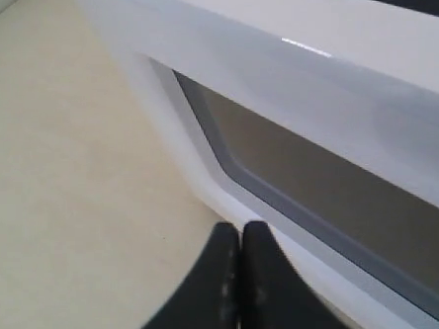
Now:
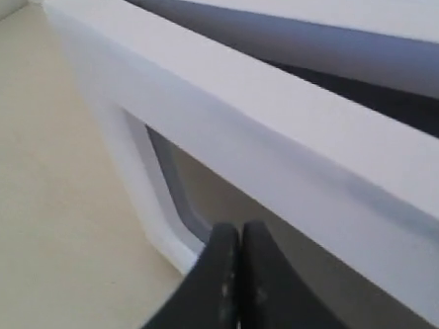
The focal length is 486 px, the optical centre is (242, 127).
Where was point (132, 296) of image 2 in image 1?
[184, 248]
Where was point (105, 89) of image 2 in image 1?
[126, 38]
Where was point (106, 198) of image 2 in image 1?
[147, 155]
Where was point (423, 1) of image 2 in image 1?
out of view
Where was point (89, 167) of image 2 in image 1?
[128, 127]
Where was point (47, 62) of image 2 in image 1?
[76, 29]
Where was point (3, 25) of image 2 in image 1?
out of view
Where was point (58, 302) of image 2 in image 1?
[114, 259]
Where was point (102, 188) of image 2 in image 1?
[143, 146]
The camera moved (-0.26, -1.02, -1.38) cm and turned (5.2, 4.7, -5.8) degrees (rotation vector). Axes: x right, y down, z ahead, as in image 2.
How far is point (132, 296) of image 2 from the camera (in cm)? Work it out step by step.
Match in image 1: (184, 248)
Lens distortion: small
With the camera's turn undone = (184, 248) rotated by (-5.2, -4.7, 5.8) degrees = (126, 289)
Shift in y = 289 - 296 = -7 px, too small to triangulate
Depth ~ 41.7 cm
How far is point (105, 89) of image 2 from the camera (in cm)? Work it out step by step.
Match in image 1: (126, 38)
Lens distortion: small
With the camera's turn undone = (126, 38) rotated by (-5.2, -4.7, 5.8) degrees = (92, 68)
Shift in y = 68 - 89 = -21 px
Pixels from centre = 68 - 127 = -59 px
Depth = (focal length * move down - pixels from centre * move ahead) / shift = (486 * (-1.02) - (-59) * (-1.38)) / (-21) = (-495.72 - 81.42) / (-21) = -577.14 / (-21) = 27.5 cm
